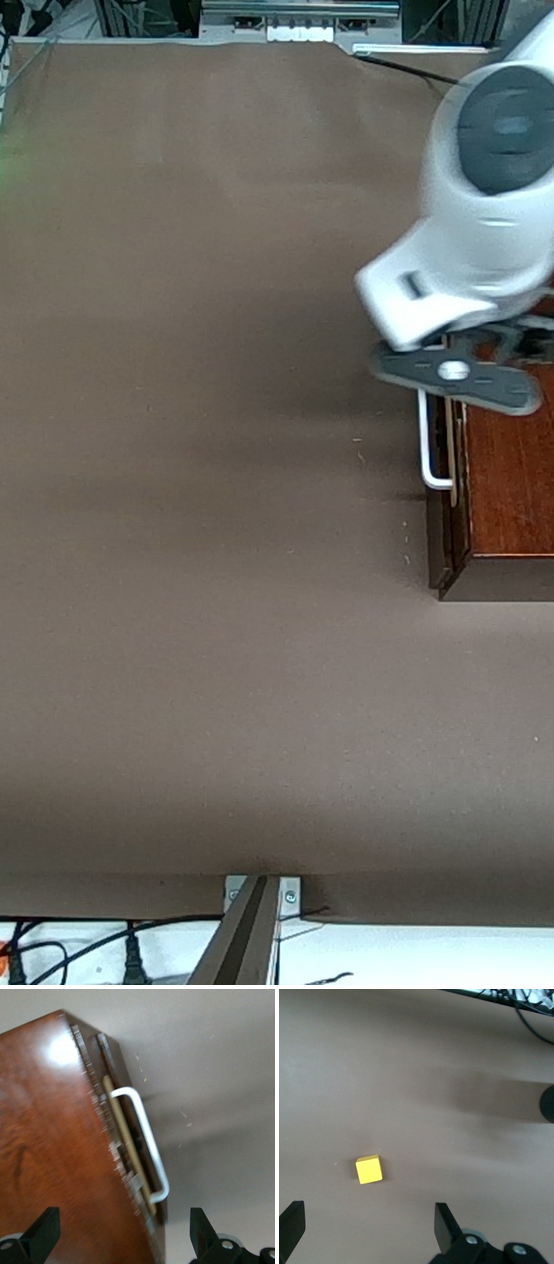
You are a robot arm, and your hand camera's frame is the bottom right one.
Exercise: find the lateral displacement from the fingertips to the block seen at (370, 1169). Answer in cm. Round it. 2 cm to the left
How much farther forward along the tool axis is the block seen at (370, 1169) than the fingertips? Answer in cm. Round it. 31 cm
